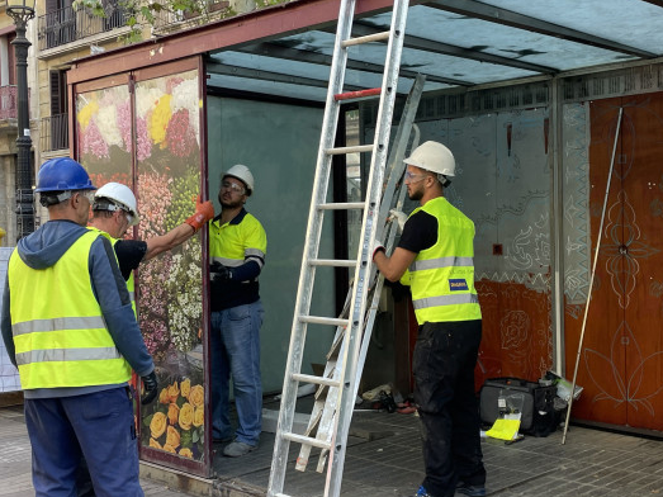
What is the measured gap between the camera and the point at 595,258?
623 centimetres

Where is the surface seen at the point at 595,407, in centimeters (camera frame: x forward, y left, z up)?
(633, -205, -124)

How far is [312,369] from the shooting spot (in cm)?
785

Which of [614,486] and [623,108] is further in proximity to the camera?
[623,108]

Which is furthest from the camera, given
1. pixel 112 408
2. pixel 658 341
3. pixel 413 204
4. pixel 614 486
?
pixel 413 204

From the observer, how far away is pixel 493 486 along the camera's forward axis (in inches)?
199

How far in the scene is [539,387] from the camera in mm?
6210

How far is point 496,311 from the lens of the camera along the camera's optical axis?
6921 mm

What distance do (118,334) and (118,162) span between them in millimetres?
2613

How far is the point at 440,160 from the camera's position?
4637 millimetres

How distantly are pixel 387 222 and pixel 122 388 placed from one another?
1.79 m

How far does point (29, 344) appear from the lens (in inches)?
148

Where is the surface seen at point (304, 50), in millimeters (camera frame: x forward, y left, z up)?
(5593, 181, 1352)

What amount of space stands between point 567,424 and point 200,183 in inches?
123

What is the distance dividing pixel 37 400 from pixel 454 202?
14.3 ft

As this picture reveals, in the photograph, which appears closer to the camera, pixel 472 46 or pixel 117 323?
pixel 117 323

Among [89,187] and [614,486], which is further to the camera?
[614,486]

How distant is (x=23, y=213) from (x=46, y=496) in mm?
6269

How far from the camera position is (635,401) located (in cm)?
609

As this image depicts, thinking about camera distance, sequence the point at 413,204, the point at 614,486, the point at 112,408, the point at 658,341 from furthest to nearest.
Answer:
1. the point at 413,204
2. the point at 658,341
3. the point at 614,486
4. the point at 112,408

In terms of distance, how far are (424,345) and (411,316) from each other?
298 cm

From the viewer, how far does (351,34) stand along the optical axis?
5.16 metres

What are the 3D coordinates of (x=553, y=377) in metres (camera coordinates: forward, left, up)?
(6.40, -1.74, -1.01)
